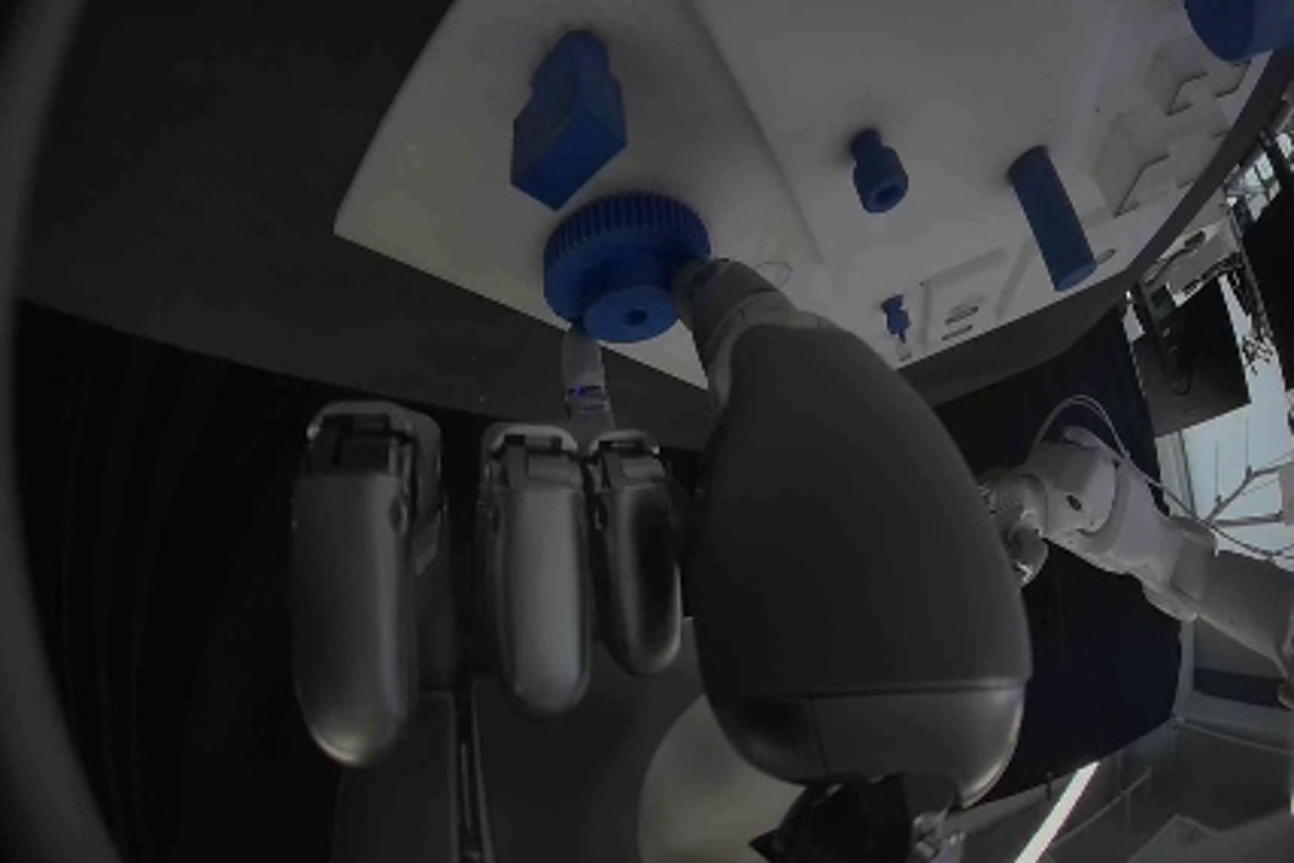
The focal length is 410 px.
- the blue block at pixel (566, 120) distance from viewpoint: 6.4 centimeters.
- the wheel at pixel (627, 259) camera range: 12.2 centimeters.
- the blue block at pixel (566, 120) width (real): 2.5 centimeters.
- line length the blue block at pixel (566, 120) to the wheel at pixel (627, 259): 5.9 centimeters.
